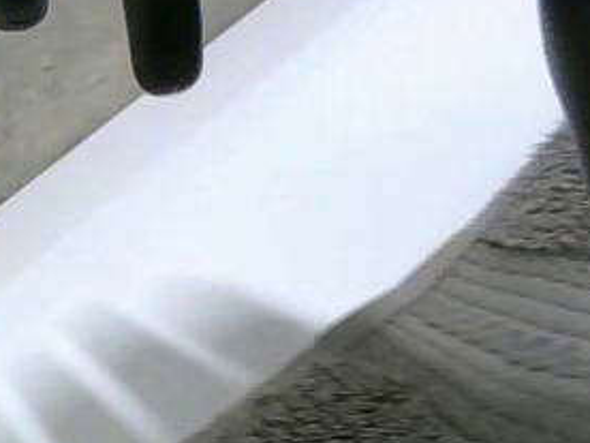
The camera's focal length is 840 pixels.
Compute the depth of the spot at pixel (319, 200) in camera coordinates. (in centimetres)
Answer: 27.8 centimetres
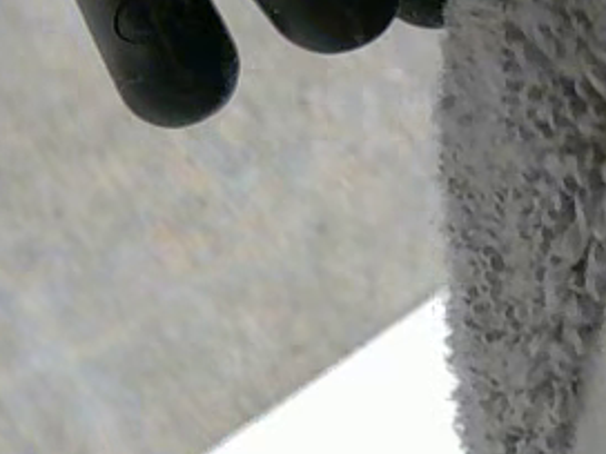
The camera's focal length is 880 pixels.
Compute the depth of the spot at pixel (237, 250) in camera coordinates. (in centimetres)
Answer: 71.4 centimetres
